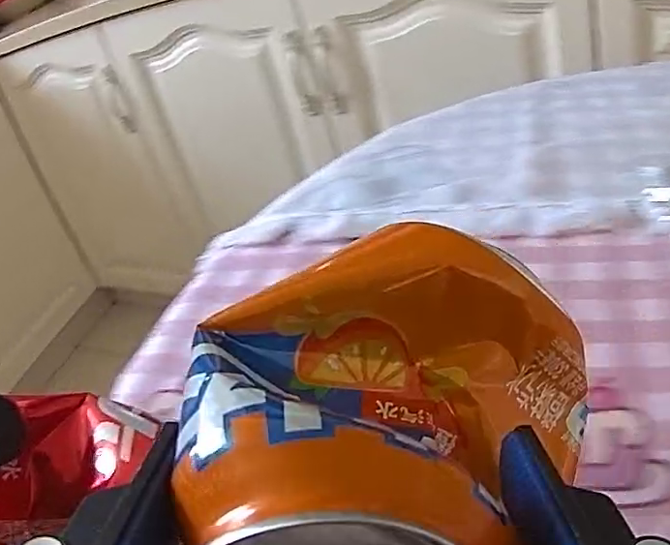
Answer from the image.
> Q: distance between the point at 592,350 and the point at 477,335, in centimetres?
around 10.3cm
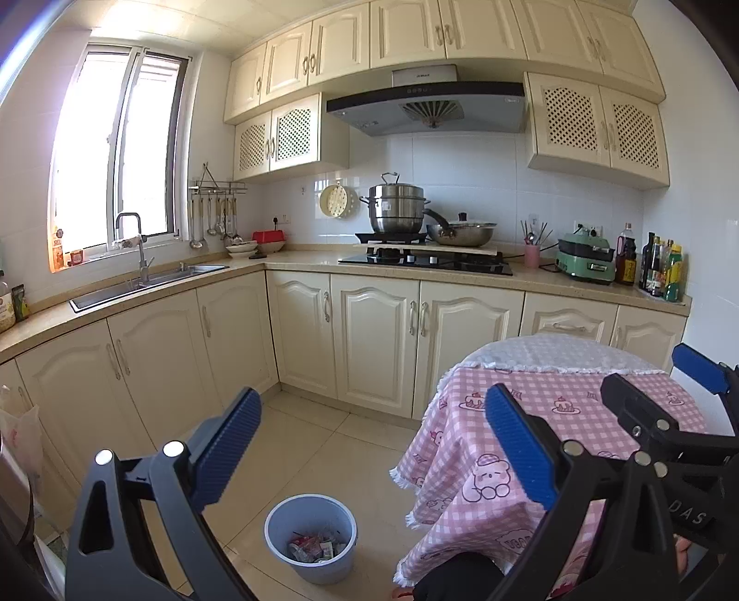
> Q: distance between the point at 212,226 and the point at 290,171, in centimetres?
around 63.0cm
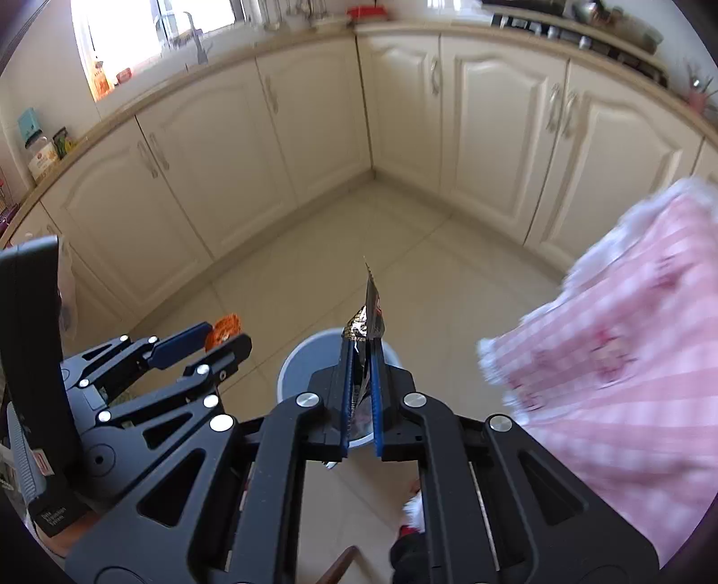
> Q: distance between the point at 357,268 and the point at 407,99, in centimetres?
around 67.5cm
